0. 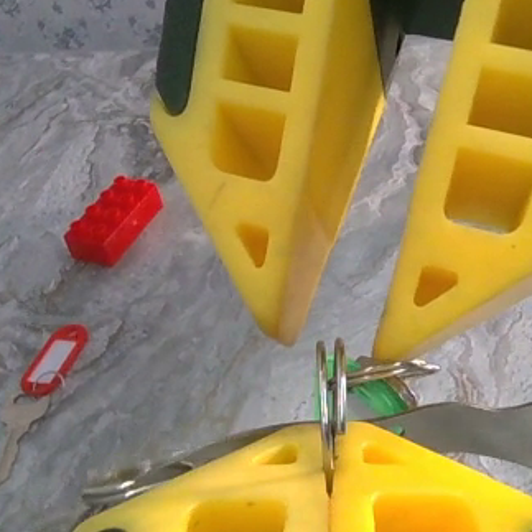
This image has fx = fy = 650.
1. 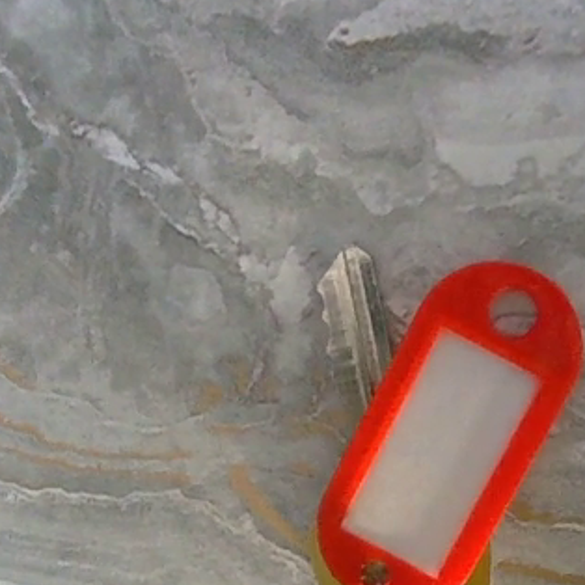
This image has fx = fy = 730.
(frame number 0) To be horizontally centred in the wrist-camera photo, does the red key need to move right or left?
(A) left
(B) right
(B)
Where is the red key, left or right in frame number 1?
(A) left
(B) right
(B)
